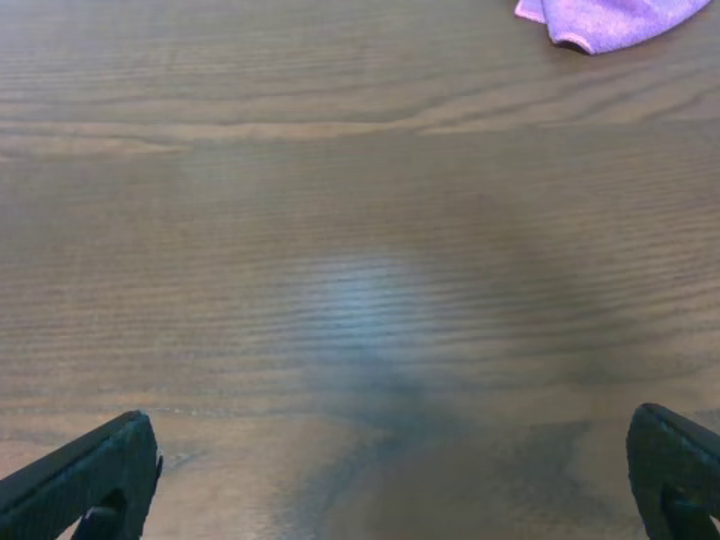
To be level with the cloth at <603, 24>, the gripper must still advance 30.5 centimeters.
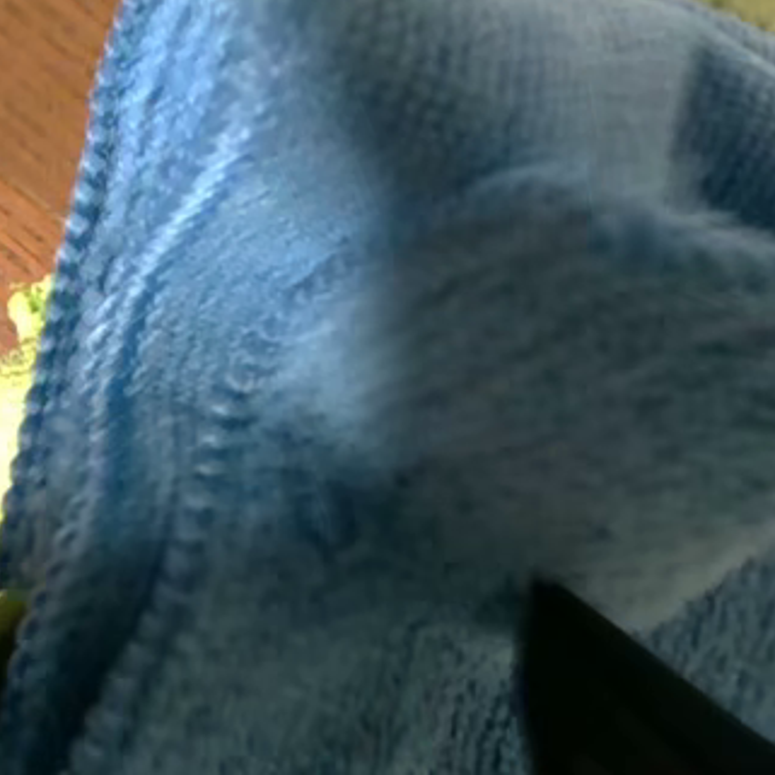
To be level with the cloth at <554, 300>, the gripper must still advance 2.3 centimeters.
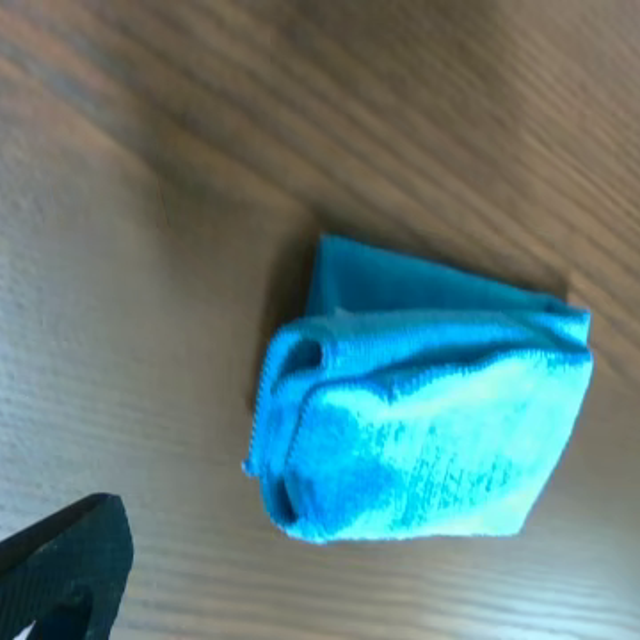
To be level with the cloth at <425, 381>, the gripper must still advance 10.8 centimeters.
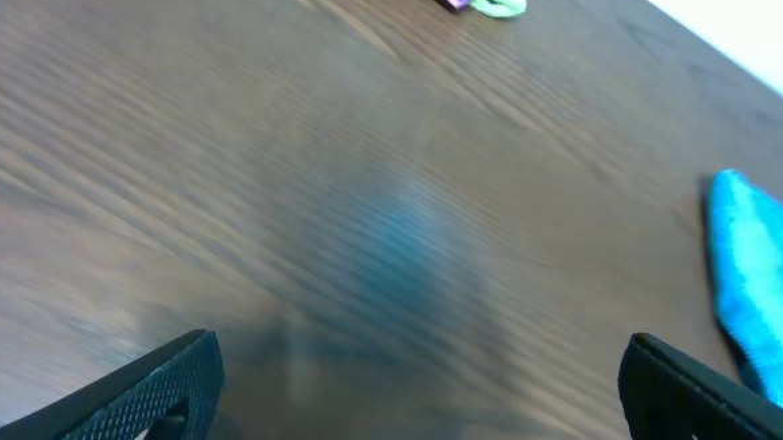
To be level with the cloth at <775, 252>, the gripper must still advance 21.2 centimeters.
